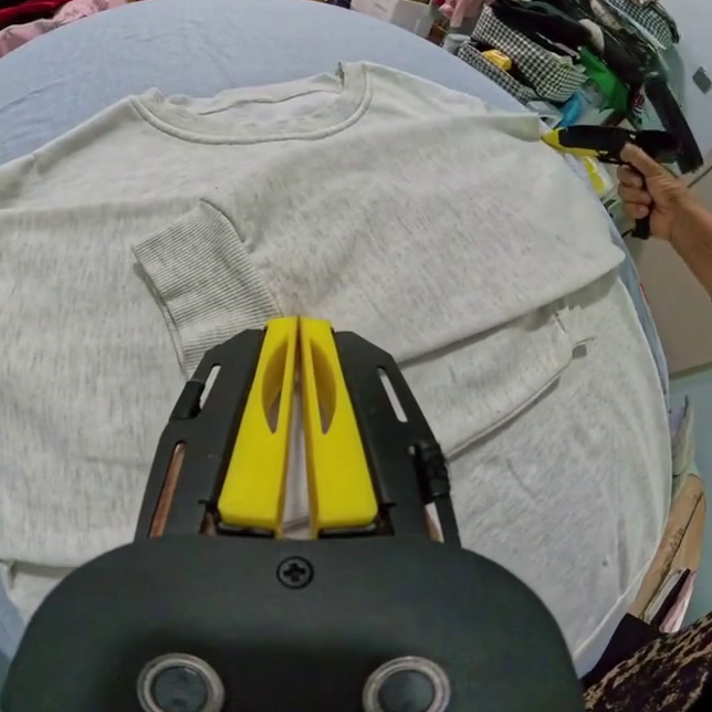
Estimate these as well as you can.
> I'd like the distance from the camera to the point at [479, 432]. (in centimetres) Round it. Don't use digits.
eighteen centimetres
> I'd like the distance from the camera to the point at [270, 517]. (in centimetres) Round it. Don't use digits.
six centimetres
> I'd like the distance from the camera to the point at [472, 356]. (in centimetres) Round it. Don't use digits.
nineteen centimetres
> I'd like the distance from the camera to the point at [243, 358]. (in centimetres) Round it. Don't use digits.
nine centimetres
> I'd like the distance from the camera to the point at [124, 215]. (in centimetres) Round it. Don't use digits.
fourteen centimetres
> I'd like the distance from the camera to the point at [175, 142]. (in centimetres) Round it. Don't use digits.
seventeen centimetres
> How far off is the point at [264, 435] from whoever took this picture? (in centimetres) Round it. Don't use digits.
eight centimetres
